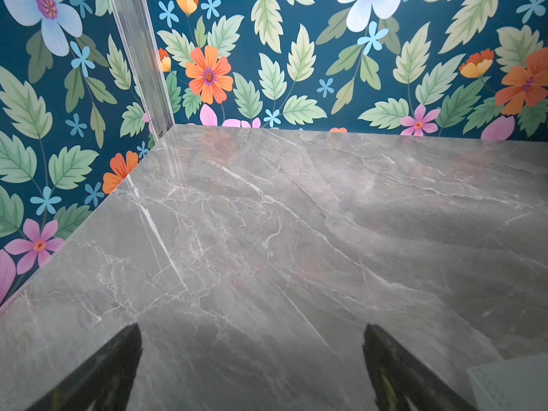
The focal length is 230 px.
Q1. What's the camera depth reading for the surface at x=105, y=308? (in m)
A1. 0.186 metres

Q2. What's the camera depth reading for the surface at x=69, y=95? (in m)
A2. 0.289 metres

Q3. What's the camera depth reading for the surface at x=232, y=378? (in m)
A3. 0.157 metres

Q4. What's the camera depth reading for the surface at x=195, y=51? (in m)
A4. 0.403 metres

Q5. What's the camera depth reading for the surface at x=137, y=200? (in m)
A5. 0.285 metres

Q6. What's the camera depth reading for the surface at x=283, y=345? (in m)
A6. 0.173 metres

